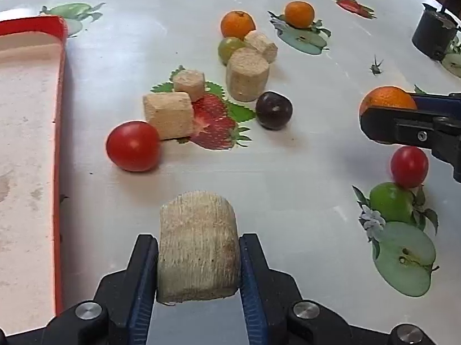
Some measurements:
Q1. Any idea how wide the tan block near (x=167, y=112) is, in millimetres? Format: JSON
A1. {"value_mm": 31}

Q2. How much is the width of the beige cork-like cylinder near (x=199, y=231), in millimetres? Format: JSON
A2. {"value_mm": 26}

Q3. Which is at less depth: the beige cork-like cylinder near (x=199, y=231) or the tan block near (x=167, y=112)? Format: JSON
A3. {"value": "beige cork-like cylinder"}

